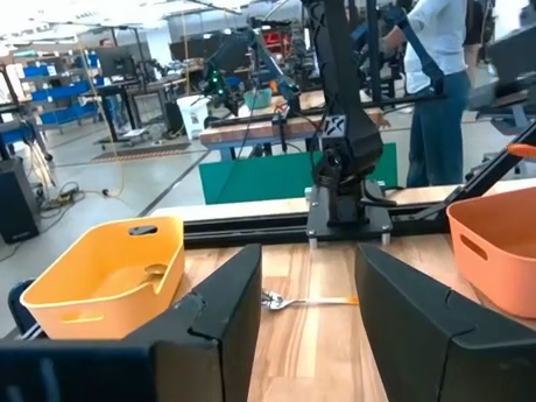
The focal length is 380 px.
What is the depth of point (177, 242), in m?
0.552
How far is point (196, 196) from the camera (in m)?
3.319
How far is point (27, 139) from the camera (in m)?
4.201
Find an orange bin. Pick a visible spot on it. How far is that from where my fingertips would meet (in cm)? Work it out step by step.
Where the fingertips would meet: pixel (312, 262), depth ~ 11.0 cm
Orange bin: pixel (126, 246), depth ~ 57.0 cm
Forward = object depth - fingertip depth = 57.0 - 11.0 = 46.0 cm
Right of the fingertips ~ -23.9 cm
Down from the fingertips ~ 5.6 cm
Straight-line distance = sqrt(forward**2 + right**2 + down**2) = sqrt(46.0**2 + (-23.9)**2 + 5.6**2) = 52.1 cm
